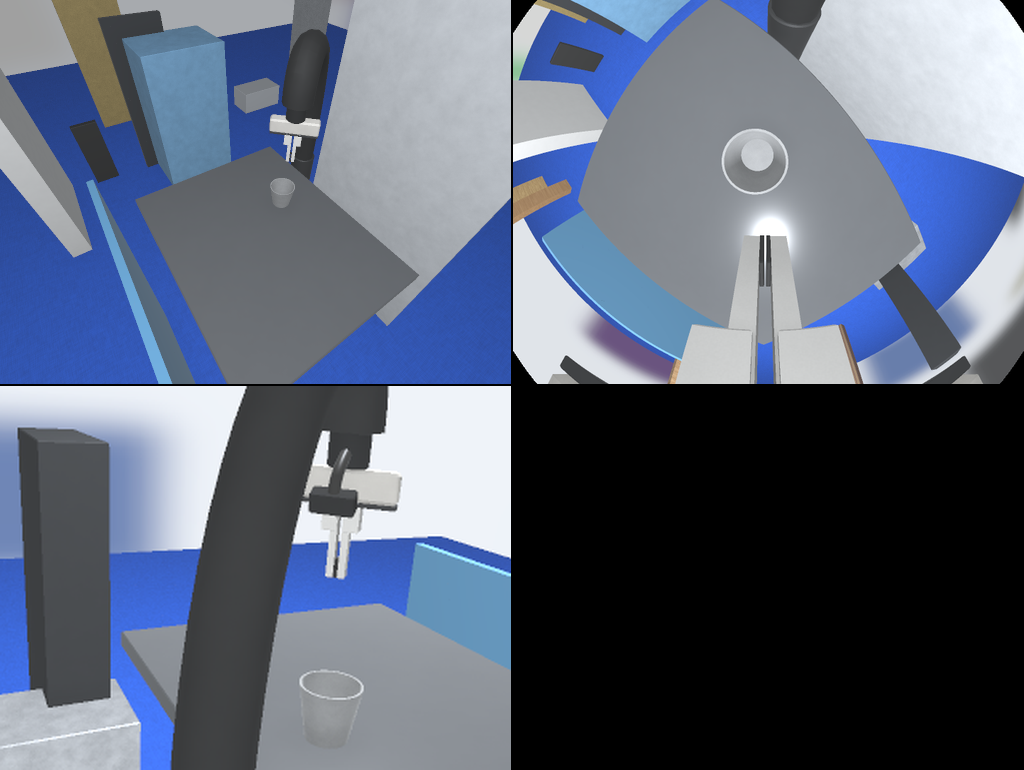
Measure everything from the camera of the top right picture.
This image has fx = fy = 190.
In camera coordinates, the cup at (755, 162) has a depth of 297 mm.
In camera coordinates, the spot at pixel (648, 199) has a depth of 319 mm.
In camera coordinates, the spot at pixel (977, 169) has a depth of 1243 mm.
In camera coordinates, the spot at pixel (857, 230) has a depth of 346 mm.
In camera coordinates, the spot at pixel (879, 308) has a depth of 1828 mm.
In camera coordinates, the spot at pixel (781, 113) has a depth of 277 mm.
